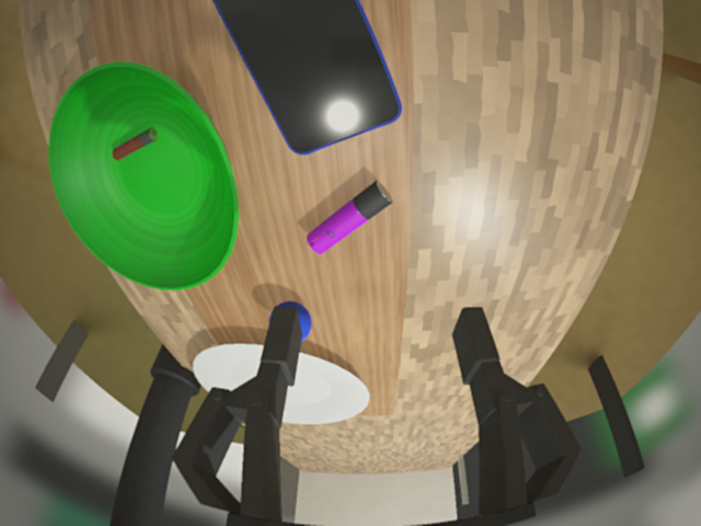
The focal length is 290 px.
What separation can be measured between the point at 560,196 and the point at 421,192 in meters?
0.12

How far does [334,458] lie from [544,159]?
2.771 feet

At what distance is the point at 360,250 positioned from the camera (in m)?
0.23

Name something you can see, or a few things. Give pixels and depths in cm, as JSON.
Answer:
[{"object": "phone", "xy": [313, 68], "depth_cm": 13.7}, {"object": "battery", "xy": [349, 217], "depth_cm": 19.0}, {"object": "bowl", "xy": [152, 189], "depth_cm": 19.0}, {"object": "plate", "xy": [309, 395], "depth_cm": 39.5}]

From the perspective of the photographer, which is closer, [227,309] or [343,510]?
[227,309]

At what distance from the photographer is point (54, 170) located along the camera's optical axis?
0.13 meters

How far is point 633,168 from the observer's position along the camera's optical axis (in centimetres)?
16.0

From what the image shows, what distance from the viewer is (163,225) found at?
0.21 metres

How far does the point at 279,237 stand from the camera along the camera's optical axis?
22.3 cm

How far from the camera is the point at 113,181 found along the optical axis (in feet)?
0.59

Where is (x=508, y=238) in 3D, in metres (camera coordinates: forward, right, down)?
(0.217, 0.131, -0.020)

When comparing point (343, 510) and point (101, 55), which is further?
point (343, 510)

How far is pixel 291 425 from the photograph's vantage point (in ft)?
1.68

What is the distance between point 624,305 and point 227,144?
2.77 metres

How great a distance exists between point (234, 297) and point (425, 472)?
3.345 ft

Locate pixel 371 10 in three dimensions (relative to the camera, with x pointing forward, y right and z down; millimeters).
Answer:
(120, 12, -141)

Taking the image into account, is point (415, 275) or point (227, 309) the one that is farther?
point (227, 309)

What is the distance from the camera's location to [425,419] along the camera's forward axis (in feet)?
1.54
